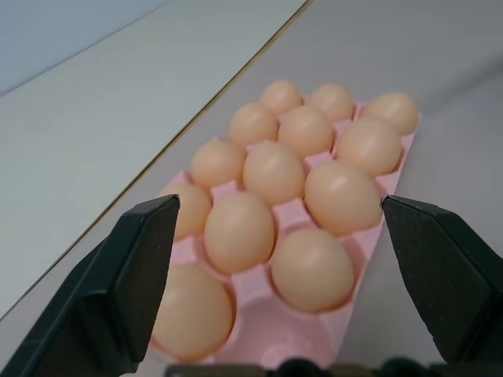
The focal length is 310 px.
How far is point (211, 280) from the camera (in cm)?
14.4
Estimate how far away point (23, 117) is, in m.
0.395
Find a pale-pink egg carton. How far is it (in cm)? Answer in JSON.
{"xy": [271, 333], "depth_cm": 13.5}
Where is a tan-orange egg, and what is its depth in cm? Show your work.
Location: (311, 267)
Edge pixels: (282, 241), (341, 300)
Span in pixels = sqrt((341 - 282)**2 + (300 - 241)**2) = 83 px
Physical span ~ 3.6 cm
Distance from the camera = focal length * physical span / span in pixels = 310 * 3.6 / 83 = 13.4 cm
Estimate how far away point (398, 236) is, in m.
0.094
